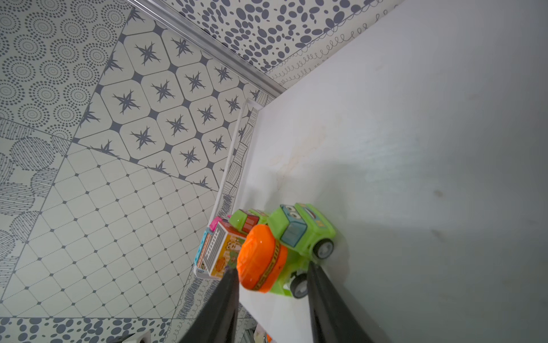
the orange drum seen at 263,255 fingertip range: 1 cm
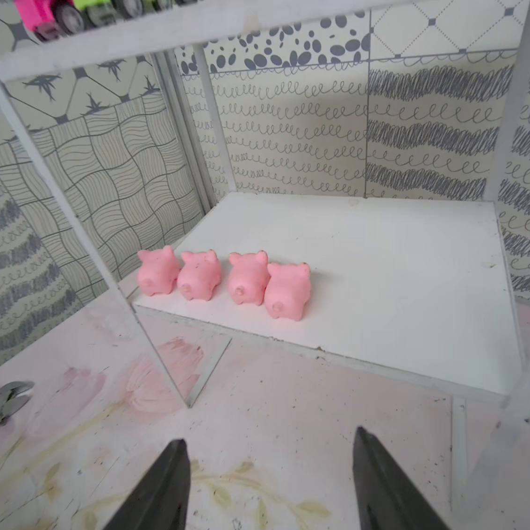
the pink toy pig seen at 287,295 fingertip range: 12 cm
